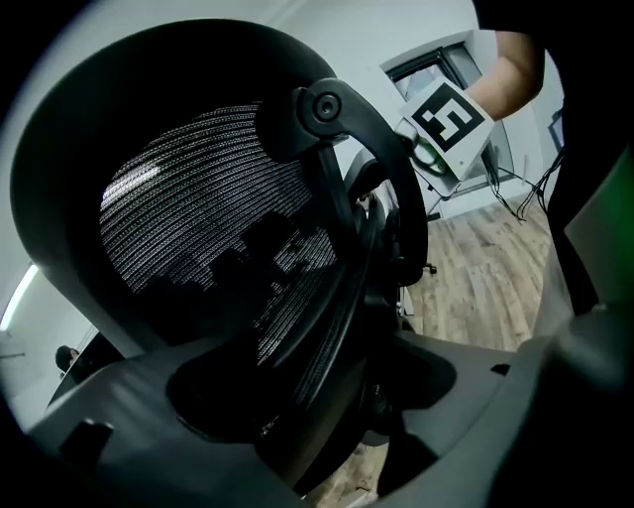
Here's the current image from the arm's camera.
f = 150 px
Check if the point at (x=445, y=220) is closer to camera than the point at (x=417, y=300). no
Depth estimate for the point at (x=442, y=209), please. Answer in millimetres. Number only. 1499
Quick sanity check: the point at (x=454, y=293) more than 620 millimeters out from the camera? yes
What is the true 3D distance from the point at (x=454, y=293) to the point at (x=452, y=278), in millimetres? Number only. 148
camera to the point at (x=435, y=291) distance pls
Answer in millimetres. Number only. 1027
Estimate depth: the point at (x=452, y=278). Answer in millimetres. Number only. 988
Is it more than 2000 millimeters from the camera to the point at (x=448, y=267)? no
